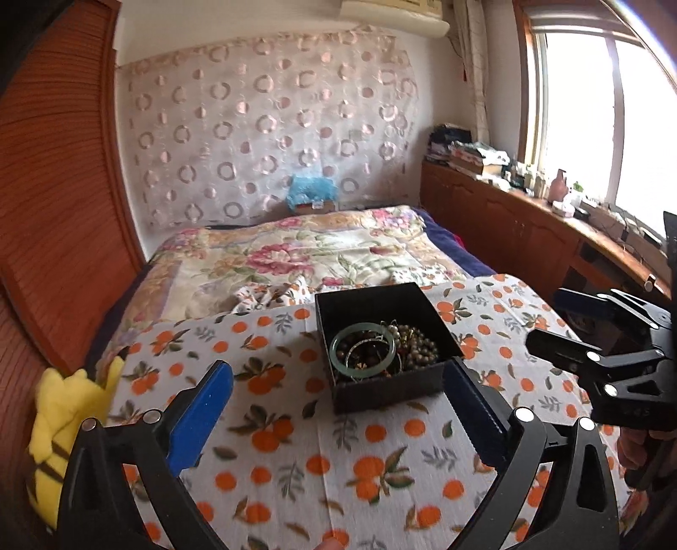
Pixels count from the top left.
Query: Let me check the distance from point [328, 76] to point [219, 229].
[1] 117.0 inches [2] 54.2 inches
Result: [2] 54.2 inches
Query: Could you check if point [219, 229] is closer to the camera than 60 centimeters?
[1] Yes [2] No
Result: [2] No
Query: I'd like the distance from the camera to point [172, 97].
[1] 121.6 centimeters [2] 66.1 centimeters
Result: [1] 121.6 centimeters
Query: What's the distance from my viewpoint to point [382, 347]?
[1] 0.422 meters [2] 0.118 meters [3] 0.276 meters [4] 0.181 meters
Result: [3] 0.276 meters
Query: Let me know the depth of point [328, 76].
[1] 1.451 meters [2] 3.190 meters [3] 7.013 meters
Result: [1] 1.451 meters
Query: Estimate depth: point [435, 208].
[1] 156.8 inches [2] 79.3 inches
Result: [2] 79.3 inches
